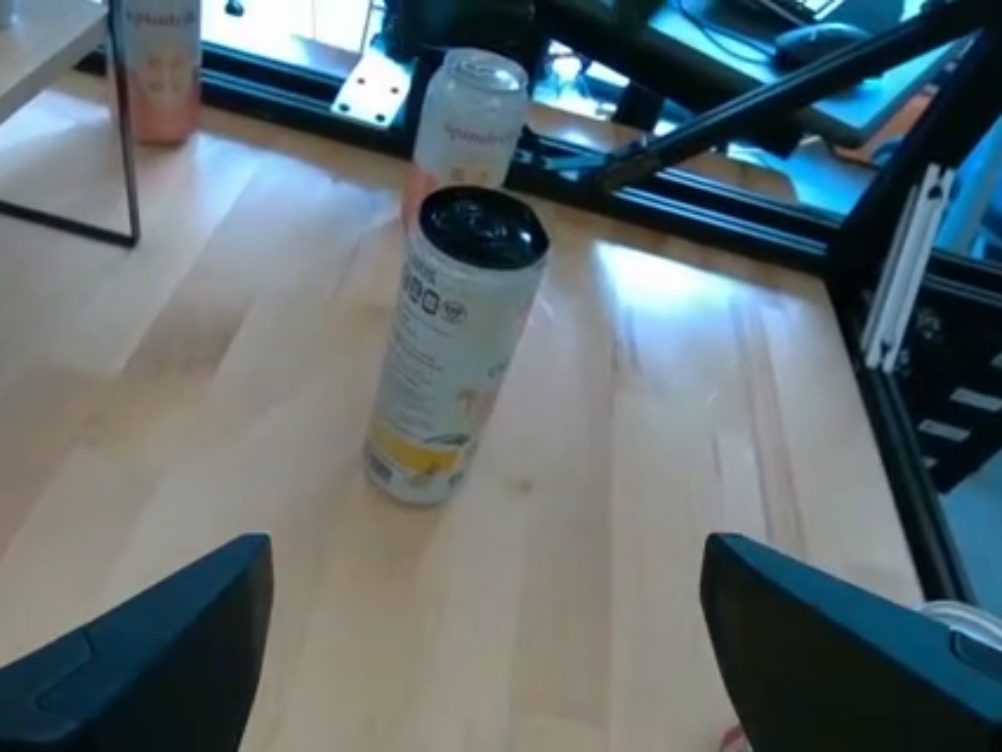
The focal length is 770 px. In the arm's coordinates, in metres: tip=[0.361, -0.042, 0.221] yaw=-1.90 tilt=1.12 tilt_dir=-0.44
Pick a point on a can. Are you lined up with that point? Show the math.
Can: at (479, 243)
Going straight down, the gripper lands: below the picture
Offset right in the picture: about 0.032 m
Offset up in the picture: about 0.196 m
Picture right, in the arm's axes = (cos(yaw), sin(yaw)) = (cos(-1.90), sin(-1.90)) = (-0.323, -0.946)
Picture up, in the arm's axes = (-sin(yaw), cos(yaw)) = (0.946, -0.323)
Move = offset right * picture right + offset up * picture up = 0.032 * (-0.323, -0.946) + 0.196 * (0.946, -0.323) = (0.175, -0.094) m
New position = tip + move = (0.361, -0.042) + (0.175, -0.094) = (0.536, -0.136) m
Distance to move = sqrt(0.175^2 + (-0.094)^2) = 0.199 m
Lined up (within 0.02 m)? 0.199 >= 0.02, so no
